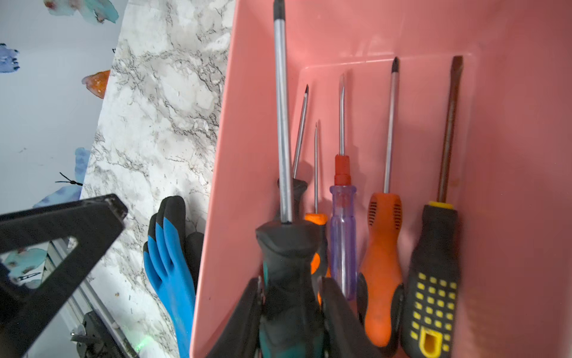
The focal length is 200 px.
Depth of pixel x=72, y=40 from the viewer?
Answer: 34.1 cm.
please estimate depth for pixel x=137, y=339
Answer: 27.8 cm.
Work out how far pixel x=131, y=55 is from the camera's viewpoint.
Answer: 30.8 cm.
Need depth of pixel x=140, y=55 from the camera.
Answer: 29.7 cm.
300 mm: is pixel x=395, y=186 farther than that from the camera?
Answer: No.
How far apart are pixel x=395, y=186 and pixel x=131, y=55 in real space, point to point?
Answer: 40.2 cm.
